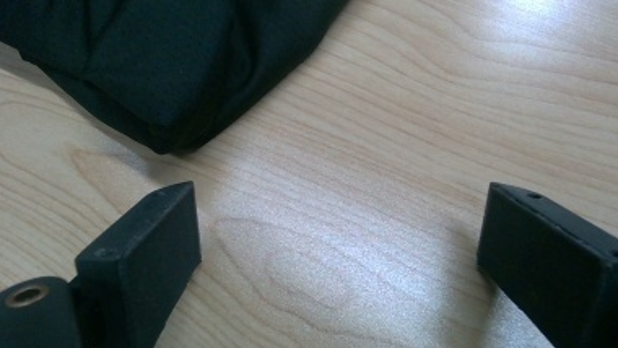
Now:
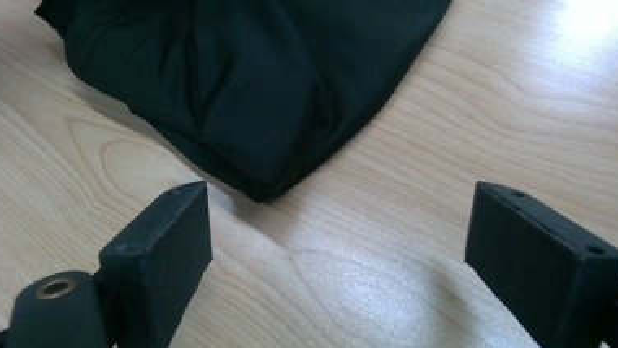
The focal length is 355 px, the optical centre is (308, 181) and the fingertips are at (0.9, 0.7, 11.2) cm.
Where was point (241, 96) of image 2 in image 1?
[138, 28]
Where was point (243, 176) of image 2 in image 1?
[139, 121]
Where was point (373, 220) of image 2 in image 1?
[306, 180]
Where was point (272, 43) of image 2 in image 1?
out of view
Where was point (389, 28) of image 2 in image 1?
out of view
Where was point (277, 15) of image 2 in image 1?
out of view
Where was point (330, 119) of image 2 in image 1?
[248, 62]
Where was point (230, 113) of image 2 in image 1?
[124, 46]
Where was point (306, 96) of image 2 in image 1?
[220, 37]
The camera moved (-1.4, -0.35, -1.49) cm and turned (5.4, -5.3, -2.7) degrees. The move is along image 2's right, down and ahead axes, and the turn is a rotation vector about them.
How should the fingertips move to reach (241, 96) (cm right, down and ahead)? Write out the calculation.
Match in image 1: (138, 28)
Lens distortion: small
With the camera's turn undone = (138, 28) rotated by (-5.4, 5.3, 2.7) degrees = (188, 65)
Disparity in x = 188 − 241 = -53 px
Pixels from centre = 188 − 308 = -120 px
Depth = (focal length × move right − pixels from centre × move ahead) ÷ disparity = (355 × (-1.4) − (-120) × (-1.49)) ÷ (-53) = (-497 − 178.8) ÷ (-53) = -675.8 ÷ (-53) = 12.8 cm
Right of the camera = (x − centre x) × depth ÷ focal length = (241 − 308) × 12.8 ÷ 355 = -2.4 cm
Down from the camera = (y − centre y) × depth ÷ focal length = (96 − 181) × 12.8 ÷ 355 = -3.1 cm
Offset = (right, down, depth) − fingertips = (-2.4, -3.1, 12.8) − (0.9, 0.7, 11.2) = (-3.3, -3.8, 1.6) cm
Between the fingers? no
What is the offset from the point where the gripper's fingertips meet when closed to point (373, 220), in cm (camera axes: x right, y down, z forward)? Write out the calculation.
Match in image 1: (306, 180)
Lens distortion: small
With the camera's turn undone = (306, 180) rotated by (-5.4, 5.3, 2.7) degrees = (338, 214)
Disparity in x = 338 − 373 = -35 px
Pixels from centre = 338 − 308 = 30 px
Depth = (focal length × move right − pixels from centre × move ahead) ÷ disparity = (355 × (-1.4) − 30 × (-1.49)) ÷ (-35) = (-497 − (-44.7)) ÷ (-35) = -452.3 ÷ (-35) = 12.9 cm
Right of the camera = (x − centre x) × depth ÷ focal length = (373 − 308) × 12.9 ÷ 355 = 2.4 cm
Down from the camera = (y − centre y) × depth ÷ focal length = (220 − 181) × 12.9 ÷ 355 = 1.4 cm
Offset = (right, down, depth) − fingertips = (2.4, 1.4, 12.9) − (0.9, 0.7, 11.2) = (1.5, 0.7, 1.7) cm
Between the fingers? maybe
